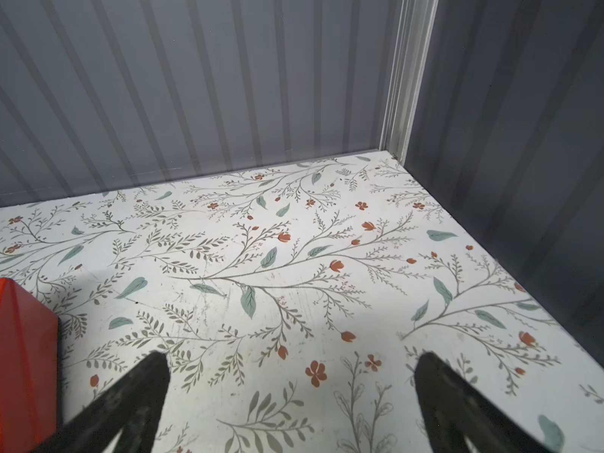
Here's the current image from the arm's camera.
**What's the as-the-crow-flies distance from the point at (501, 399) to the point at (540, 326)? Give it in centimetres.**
8.1 centimetres

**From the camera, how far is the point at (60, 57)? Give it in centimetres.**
32.7 centimetres

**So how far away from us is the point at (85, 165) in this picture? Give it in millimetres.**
410 millimetres

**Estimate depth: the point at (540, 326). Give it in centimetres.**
22.6 centimetres

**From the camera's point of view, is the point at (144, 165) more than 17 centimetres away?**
yes

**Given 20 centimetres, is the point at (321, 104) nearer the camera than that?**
no

